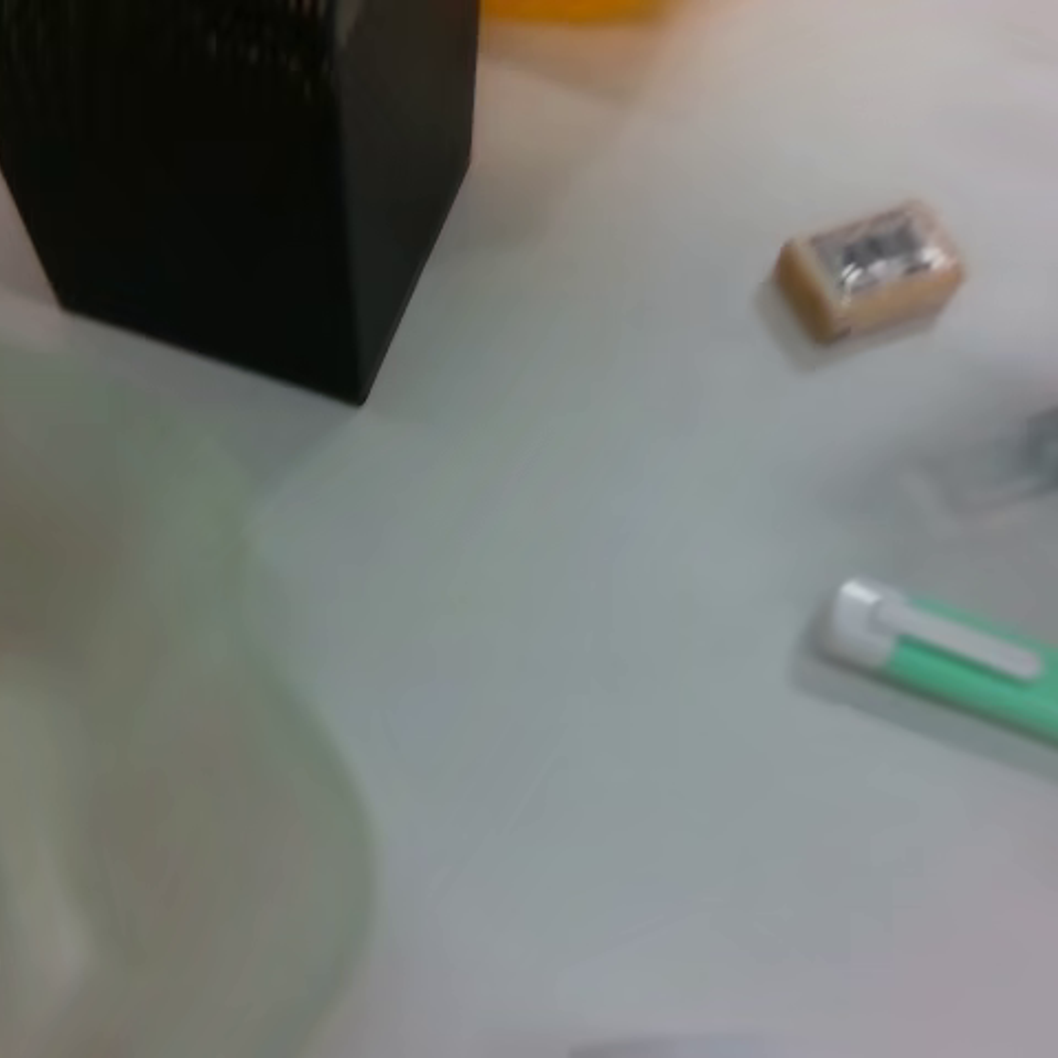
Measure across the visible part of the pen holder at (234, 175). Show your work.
Real span ≈ 9.2 cm
Opposite edges: (16, 200), (452, 200)
Span in pixels = 452 - 16 = 436 px
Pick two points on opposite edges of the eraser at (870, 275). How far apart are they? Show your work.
Real span ≈ 2.3 cm
Opposite edges: (855, 224), (887, 327)
Span in pixels = √((887 - 855)² + (327 - 224)²) = 108 px
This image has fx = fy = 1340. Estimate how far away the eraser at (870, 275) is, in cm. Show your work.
Distance = focal length × real span / span in pixels = 1340 × 2.3 / 108 = 28.5 cm
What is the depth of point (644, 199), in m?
0.31
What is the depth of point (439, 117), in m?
0.26
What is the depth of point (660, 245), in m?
0.30
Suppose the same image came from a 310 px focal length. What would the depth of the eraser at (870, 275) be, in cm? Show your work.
Distance = focal length × real span / span in pixels = 310 × 2.3 / 108 = 6.6 cm
